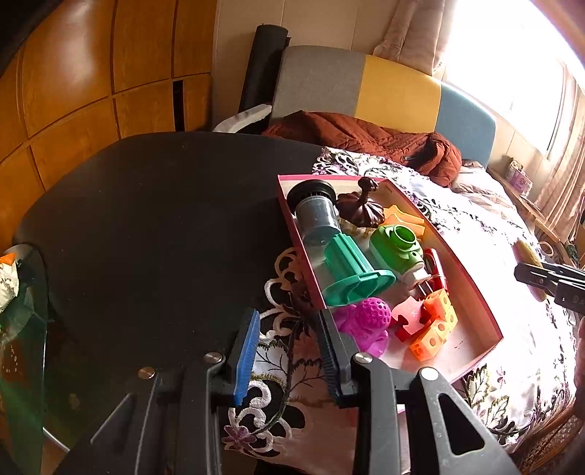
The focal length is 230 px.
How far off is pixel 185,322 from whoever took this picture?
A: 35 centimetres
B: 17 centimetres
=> B
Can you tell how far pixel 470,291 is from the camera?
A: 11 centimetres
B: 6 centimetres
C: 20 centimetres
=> C
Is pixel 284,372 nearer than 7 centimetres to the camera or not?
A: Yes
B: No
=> B
